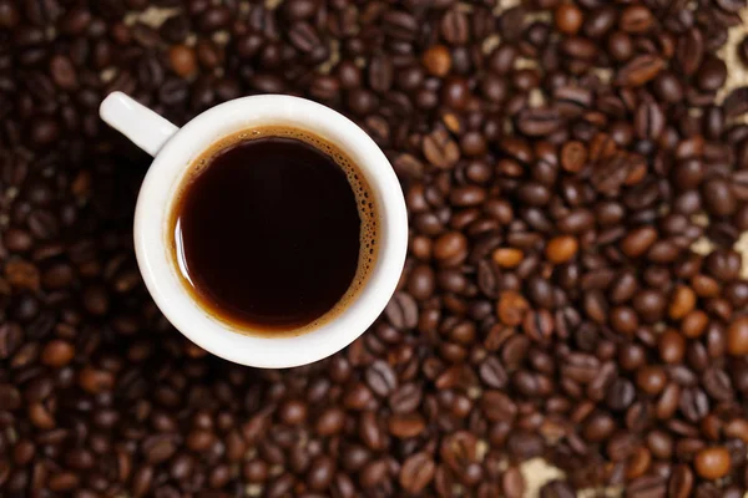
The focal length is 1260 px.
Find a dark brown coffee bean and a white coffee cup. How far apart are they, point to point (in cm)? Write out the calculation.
Dark brown coffee bean: pixel (640, 70), depth ≈ 34.1 cm
White coffee cup: pixel (170, 182), depth ≈ 28.0 cm
Gap in the image plane ≈ 12.2 cm
Depth gap = 34.1 − 28.0 = 6.1 cm
Straight-line distance = √(gap in the image plane² + depth gap²) = √(12.2² + 6.1²) = 13.6 cm
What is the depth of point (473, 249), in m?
0.336
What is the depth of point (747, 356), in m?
0.337
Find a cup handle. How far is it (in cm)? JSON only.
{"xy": [136, 122], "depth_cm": 27.5}
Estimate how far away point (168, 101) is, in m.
0.337
